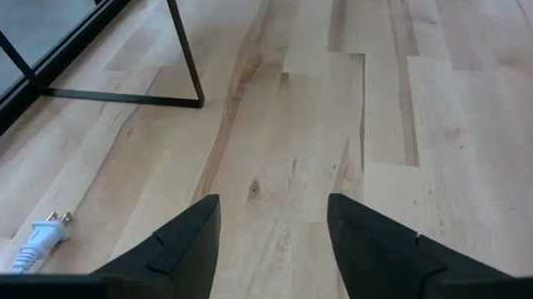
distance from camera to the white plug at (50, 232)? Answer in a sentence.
It's roughly 23.4 cm from the lens.
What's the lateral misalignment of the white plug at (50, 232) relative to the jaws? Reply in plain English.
15.3 cm to the left to line up with the white plug at (50, 232).
